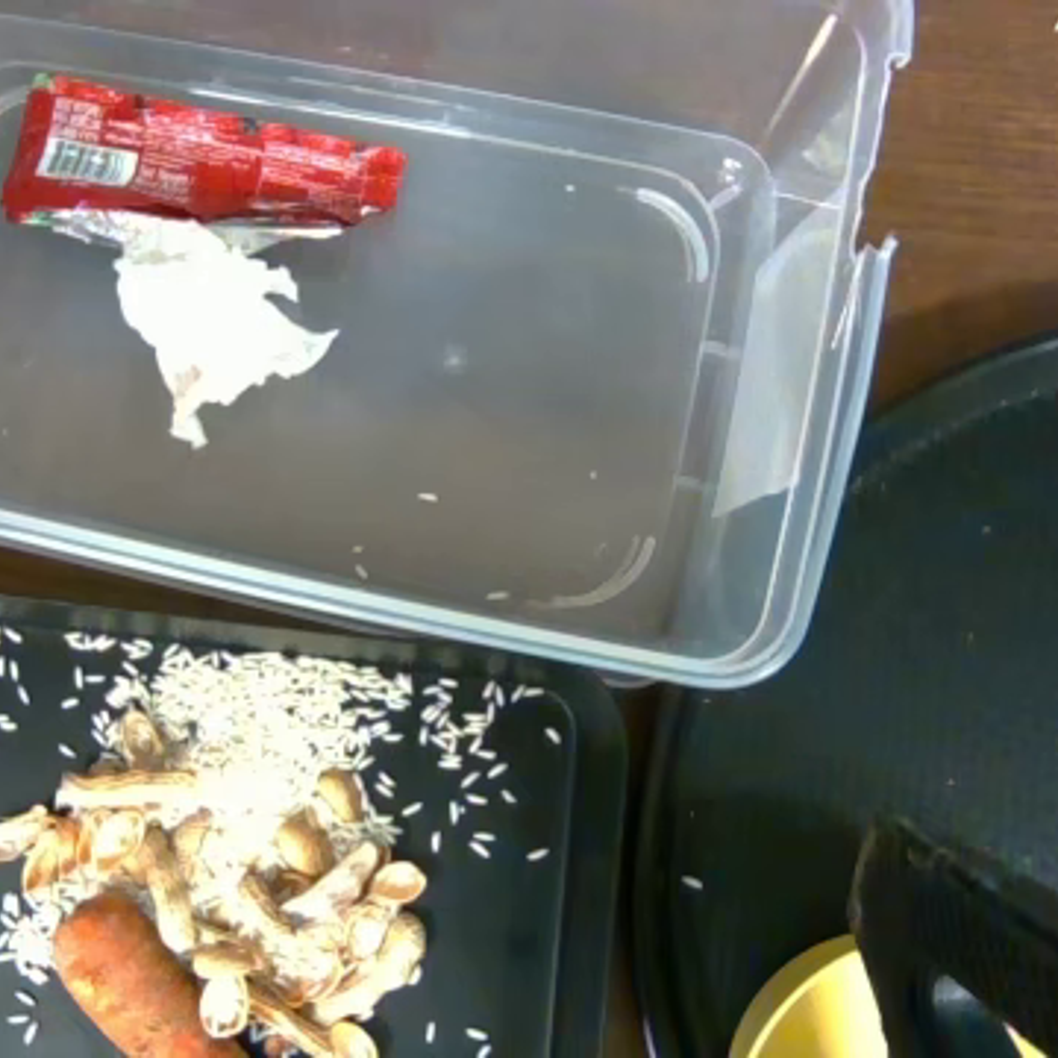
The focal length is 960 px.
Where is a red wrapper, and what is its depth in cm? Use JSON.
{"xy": [119, 151], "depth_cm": 33.9}
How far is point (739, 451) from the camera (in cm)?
28.3
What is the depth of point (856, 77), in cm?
24.0
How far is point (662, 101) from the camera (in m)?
0.323
